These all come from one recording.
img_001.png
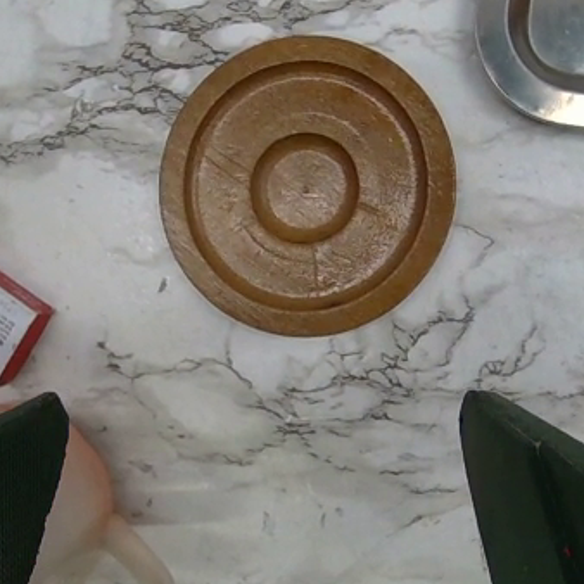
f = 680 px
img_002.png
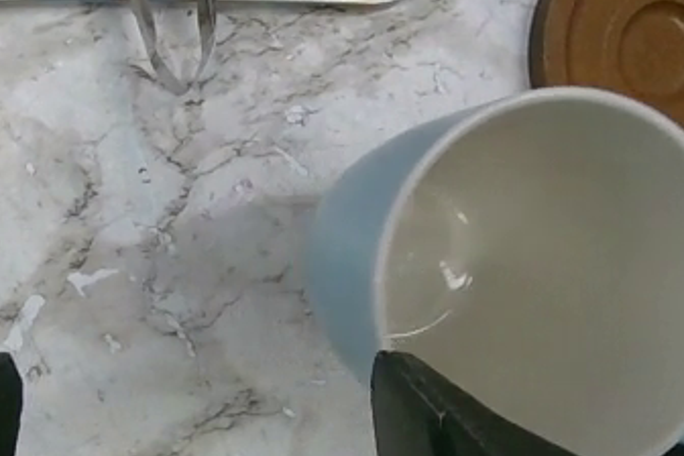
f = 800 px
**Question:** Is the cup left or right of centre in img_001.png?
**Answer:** left

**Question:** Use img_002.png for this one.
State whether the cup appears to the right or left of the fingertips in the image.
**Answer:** right

